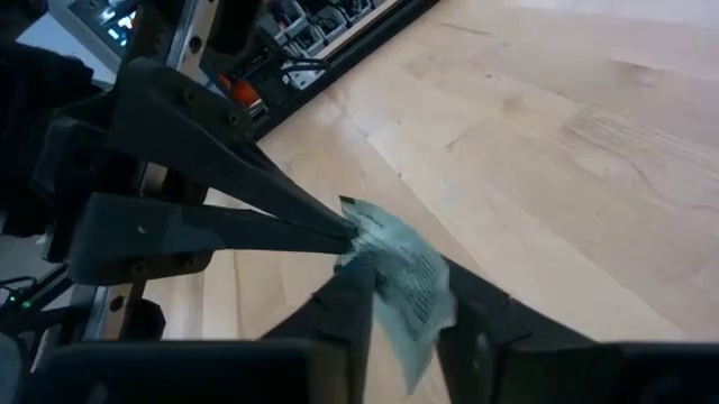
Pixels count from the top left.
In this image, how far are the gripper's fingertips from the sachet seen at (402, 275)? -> 0.5 in
